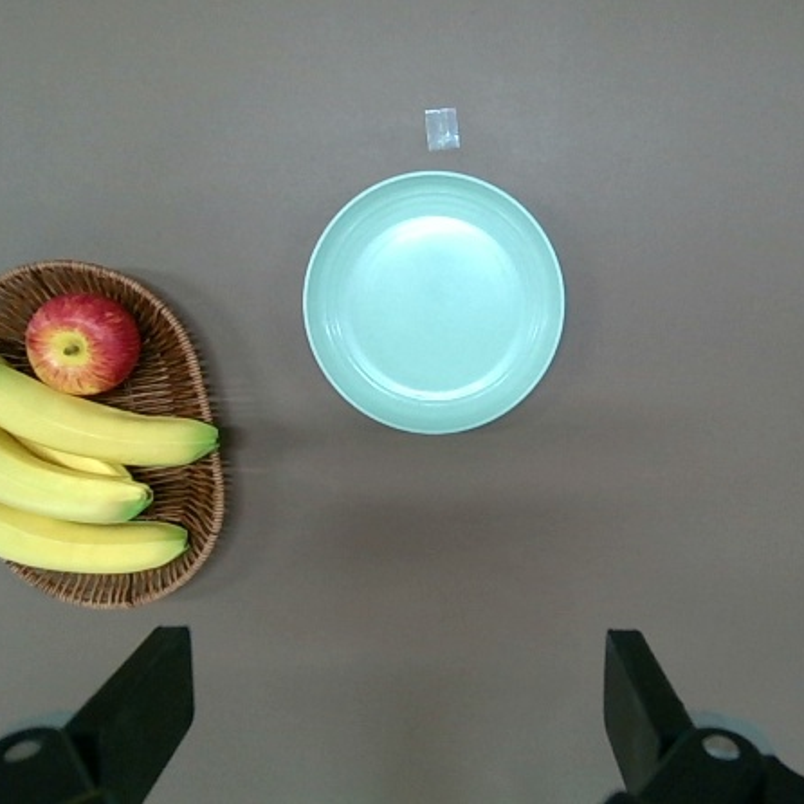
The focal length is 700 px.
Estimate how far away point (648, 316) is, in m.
0.552
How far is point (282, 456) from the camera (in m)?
0.576
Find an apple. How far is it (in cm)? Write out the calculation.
Location: (82, 336)
Endpoints: (82, 292), (82, 393)
Size in the image = 393 − 292 = 101 px
Actual size ≈ 7.3 cm
Distance from the camera = focal length × actual size ÷ size in the image = 700 × 7.3 ÷ 101 = 50.6 cm
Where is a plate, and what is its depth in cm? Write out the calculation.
Location: (433, 285)
Endpoints: (433, 172), (433, 433)
Size in the image = 433 − 172 = 261 px
Actual size ≈ 19.9 cm
Distance from the camera = focal length × actual size ÷ size in the image = 700 × 19.9 ÷ 261 = 53.4 cm
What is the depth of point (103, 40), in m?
0.524
